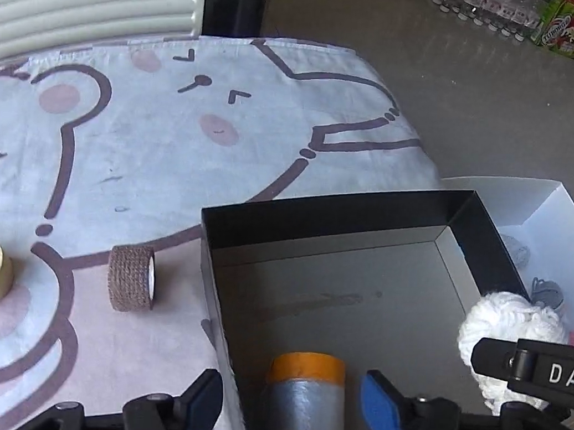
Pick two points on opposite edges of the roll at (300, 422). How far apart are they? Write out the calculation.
Actual span: about 4.6 cm
Edges: (261, 422), (344, 423)
Span in the image = sqrt((344 - 261)^2 + (423 - 422)^2) = 83 px
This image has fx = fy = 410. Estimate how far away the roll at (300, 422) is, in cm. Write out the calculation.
Depth = focal length * actual span / span in the image = 410 * 4.6 / 83 = 22.7 cm
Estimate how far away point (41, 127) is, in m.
0.315
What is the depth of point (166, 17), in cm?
37.8
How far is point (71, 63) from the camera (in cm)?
35.3
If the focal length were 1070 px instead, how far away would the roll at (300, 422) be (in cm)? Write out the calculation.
Depth = focal length * actual span / span in the image = 1070 * 4.6 / 83 = 59.3 cm
